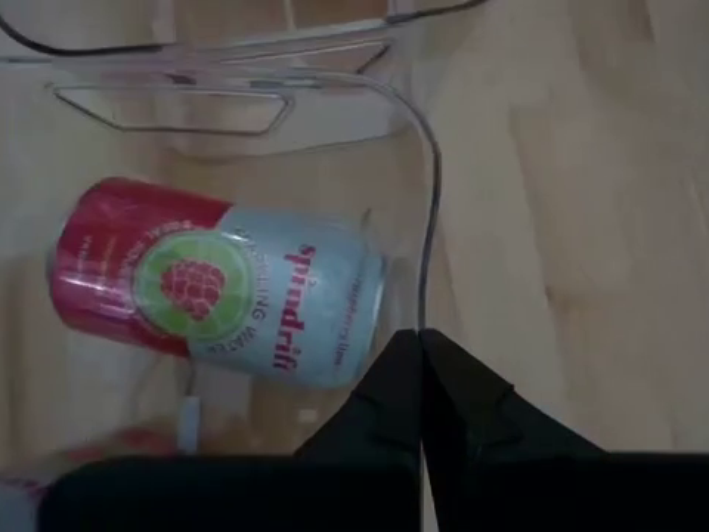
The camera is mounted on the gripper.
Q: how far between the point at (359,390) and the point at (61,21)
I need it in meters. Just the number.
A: 0.289
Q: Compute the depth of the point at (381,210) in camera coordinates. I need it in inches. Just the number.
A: 9.7
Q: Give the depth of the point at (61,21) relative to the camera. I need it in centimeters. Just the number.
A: 26.2
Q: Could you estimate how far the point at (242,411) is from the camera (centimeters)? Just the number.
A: 22.7
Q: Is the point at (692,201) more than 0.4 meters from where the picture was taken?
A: No
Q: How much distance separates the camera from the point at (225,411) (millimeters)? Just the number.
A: 227
